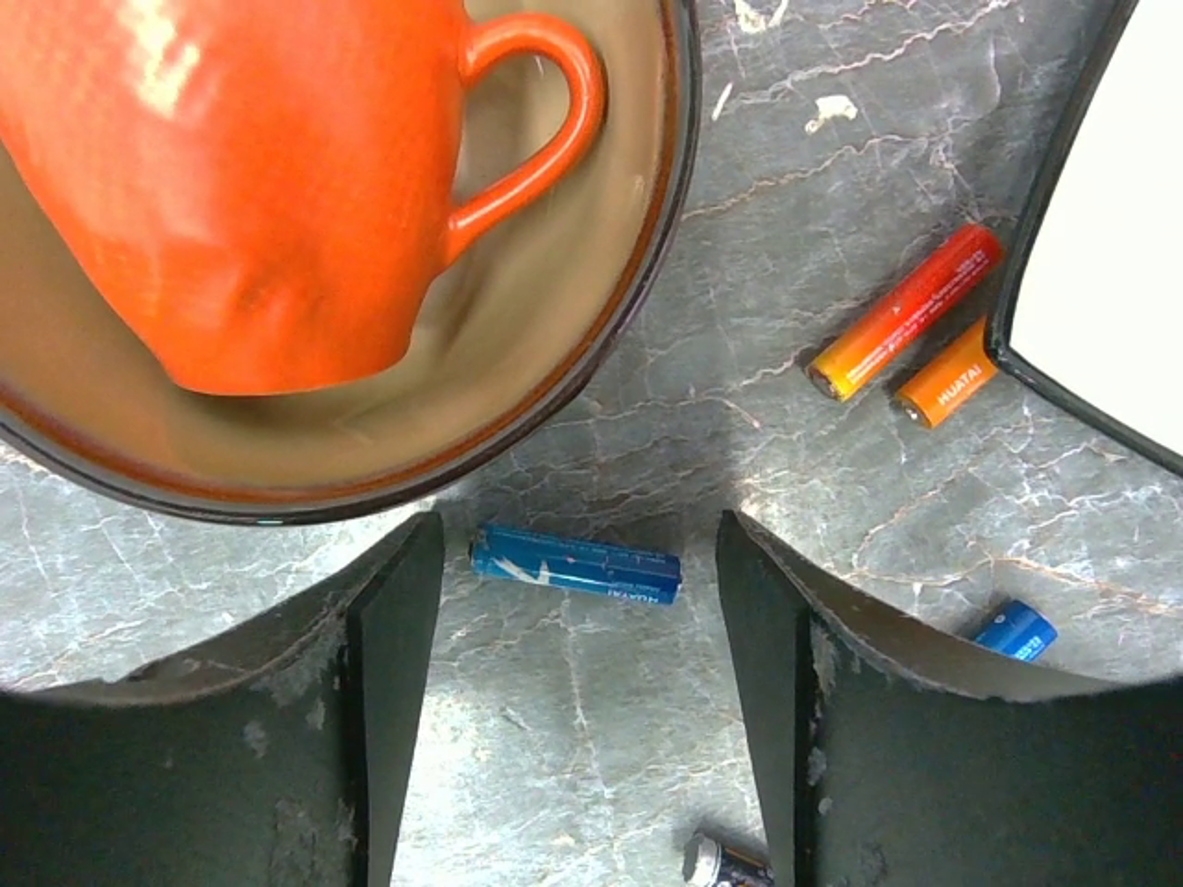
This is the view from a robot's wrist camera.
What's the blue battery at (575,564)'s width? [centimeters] 1.0 cm
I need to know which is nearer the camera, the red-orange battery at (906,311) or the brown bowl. The brown bowl
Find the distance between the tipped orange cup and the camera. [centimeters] 8.8 cm
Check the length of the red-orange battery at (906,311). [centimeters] 4.3 cm
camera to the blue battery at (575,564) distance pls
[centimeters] 14.6 cm
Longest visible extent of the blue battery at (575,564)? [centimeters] 4.4 cm
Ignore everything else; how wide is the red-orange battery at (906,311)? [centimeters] 1.0 cm
